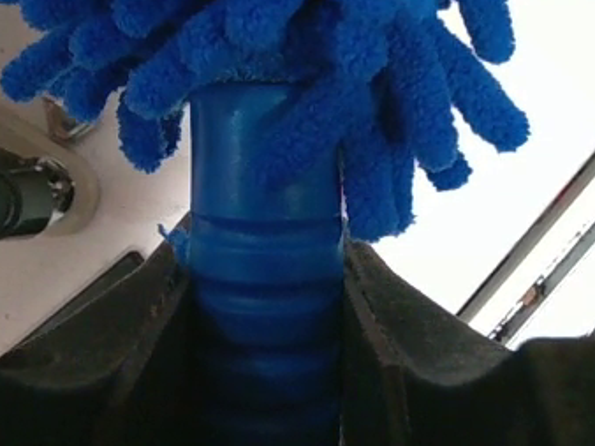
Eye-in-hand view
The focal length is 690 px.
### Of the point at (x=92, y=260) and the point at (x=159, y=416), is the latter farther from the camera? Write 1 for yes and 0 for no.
0

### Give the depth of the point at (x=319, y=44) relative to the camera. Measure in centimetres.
9.5 cm

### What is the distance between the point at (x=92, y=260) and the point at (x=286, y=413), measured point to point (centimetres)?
19.7 cm

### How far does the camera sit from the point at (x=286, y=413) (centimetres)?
11.1 cm

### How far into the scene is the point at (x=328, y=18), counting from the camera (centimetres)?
9.4 cm

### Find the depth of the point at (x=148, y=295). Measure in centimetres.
9.9 cm

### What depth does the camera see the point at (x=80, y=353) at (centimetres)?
7.7 cm

